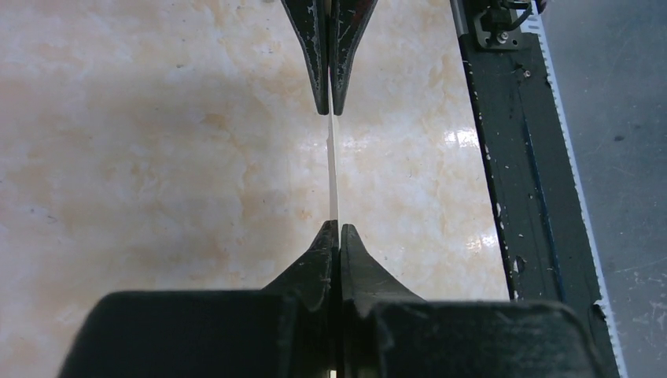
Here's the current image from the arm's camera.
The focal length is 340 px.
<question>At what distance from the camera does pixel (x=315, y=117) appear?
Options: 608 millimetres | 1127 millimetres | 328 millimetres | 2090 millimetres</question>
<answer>328 millimetres</answer>
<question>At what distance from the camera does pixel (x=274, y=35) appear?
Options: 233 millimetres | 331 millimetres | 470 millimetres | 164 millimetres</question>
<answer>331 millimetres</answer>
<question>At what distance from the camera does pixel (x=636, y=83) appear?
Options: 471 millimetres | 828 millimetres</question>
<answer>471 millimetres</answer>
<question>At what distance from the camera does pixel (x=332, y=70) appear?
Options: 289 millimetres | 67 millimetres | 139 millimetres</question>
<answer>139 millimetres</answer>
